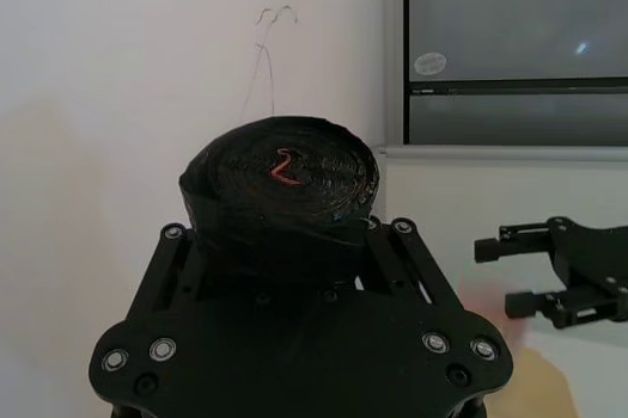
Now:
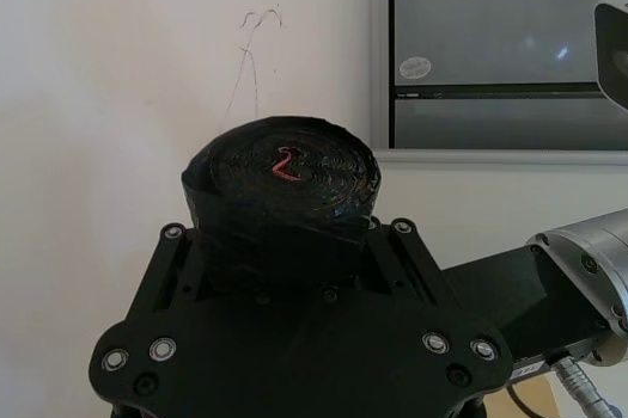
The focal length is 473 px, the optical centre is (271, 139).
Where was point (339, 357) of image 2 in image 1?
on the gripper
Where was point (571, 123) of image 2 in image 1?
[589, 119]
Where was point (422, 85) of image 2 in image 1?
[437, 81]
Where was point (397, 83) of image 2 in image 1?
[412, 78]
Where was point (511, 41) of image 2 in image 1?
[528, 36]
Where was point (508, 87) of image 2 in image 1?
[525, 83]
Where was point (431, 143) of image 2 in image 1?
[446, 140]
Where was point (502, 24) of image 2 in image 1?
[519, 19]
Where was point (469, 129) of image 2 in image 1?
[485, 125]
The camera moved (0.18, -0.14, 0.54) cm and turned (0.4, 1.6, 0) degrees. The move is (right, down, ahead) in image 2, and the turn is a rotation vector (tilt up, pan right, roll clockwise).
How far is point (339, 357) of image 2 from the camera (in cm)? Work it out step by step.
In image 1: it moves with the camera, so can't triangulate
Depth ≈ 11.2 cm
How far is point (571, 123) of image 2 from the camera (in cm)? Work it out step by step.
In image 1: (589, 119)
Lens distortion: small
Without the rotation = (589, 119) rotated by (-0.4, -1.6, 0) degrees = (570, 123)
Shift in x = 570 - 571 = -1 px, too small to triangulate
Depth ≈ 120.1 cm
